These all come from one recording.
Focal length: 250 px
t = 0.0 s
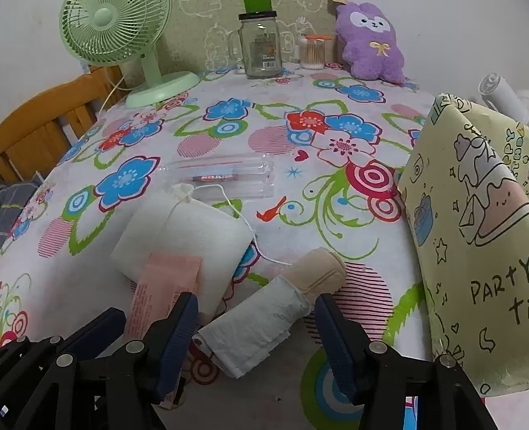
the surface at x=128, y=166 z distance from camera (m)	0.27
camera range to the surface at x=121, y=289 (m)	0.15
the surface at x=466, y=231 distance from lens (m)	0.09
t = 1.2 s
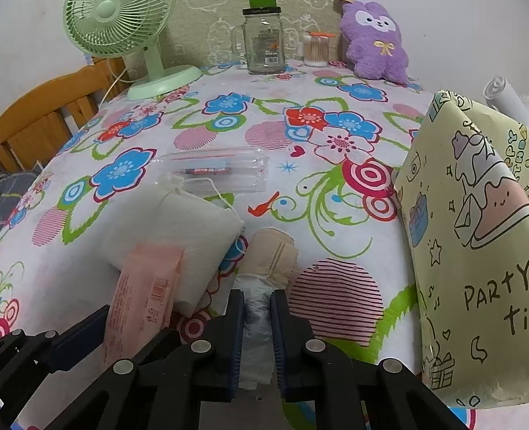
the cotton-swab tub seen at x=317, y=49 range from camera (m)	0.44
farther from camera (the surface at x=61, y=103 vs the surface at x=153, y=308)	surface at x=61, y=103
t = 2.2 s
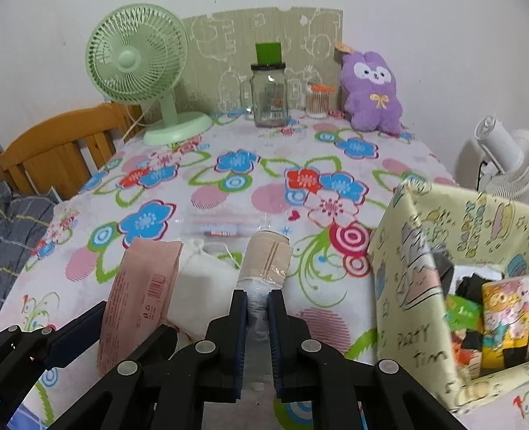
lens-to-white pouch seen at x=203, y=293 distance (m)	0.19
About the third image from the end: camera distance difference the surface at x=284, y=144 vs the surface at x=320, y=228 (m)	0.08
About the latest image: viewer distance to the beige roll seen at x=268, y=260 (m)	0.13
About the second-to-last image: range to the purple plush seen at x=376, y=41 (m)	0.37
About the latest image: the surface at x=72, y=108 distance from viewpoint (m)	0.58
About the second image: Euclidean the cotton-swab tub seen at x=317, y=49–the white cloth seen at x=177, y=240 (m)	0.50
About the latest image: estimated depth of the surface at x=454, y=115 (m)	0.55
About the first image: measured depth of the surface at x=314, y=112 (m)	0.31
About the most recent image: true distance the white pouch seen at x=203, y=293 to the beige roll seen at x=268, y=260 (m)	0.09
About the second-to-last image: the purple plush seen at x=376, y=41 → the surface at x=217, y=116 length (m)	0.35
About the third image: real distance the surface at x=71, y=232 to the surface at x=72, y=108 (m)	0.57
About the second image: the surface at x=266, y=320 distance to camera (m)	0.11
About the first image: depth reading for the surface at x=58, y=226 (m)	0.21
